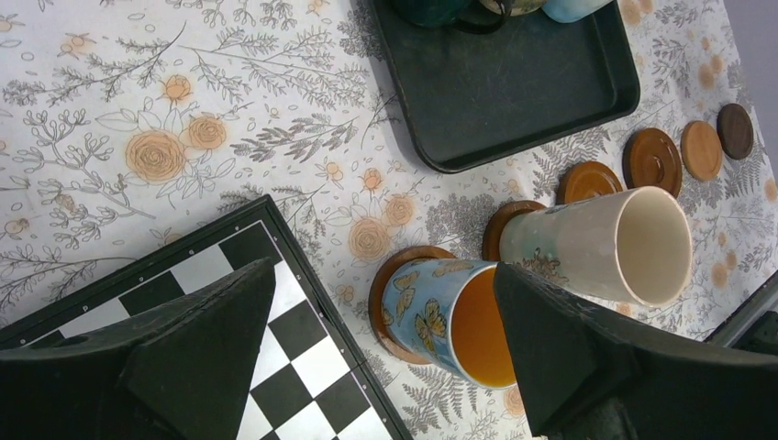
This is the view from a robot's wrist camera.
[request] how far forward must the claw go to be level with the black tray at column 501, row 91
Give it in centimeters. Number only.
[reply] 30.9
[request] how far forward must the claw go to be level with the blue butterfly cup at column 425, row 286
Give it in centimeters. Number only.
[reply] 6.8
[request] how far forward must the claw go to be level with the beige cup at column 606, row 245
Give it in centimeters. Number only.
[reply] 9.0
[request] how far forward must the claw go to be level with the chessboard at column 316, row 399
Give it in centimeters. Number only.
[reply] 1.2
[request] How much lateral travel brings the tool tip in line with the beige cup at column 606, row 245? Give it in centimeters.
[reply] right 15.9
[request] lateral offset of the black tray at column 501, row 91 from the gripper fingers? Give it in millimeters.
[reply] right 123
